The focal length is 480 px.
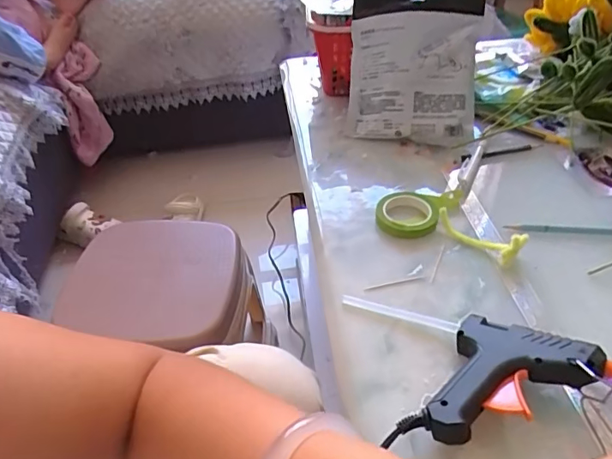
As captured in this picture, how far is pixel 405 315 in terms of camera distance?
417 mm

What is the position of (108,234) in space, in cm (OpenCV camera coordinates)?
(-31.5, 0.8, 75.6)

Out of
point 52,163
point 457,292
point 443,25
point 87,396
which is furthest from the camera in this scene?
point 52,163

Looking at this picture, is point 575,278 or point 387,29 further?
point 387,29

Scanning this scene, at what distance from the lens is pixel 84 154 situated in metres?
1.273

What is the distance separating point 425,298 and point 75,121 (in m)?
1.084

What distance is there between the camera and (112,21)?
1.300 m

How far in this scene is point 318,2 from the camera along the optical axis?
704mm

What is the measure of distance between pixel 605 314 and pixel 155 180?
1.162 m

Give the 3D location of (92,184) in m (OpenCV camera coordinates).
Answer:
(-0.601, -0.128, 1.330)

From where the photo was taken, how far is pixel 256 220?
1304 mm

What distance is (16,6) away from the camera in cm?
125.7

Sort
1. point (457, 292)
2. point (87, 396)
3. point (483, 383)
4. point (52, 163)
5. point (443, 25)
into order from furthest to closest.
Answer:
point (52, 163) → point (443, 25) → point (457, 292) → point (483, 383) → point (87, 396)

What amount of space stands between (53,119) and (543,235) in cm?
95.8

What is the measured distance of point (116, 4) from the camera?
1.323 metres

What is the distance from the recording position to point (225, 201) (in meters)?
1.306

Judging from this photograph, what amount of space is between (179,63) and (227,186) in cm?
34.4

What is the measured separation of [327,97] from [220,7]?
25.40 inches

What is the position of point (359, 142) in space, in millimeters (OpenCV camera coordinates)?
(70, -114, 638)

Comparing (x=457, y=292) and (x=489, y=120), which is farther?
(x=489, y=120)

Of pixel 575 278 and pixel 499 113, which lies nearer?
pixel 575 278

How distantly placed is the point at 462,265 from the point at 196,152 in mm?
1159

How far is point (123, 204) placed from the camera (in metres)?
1.344
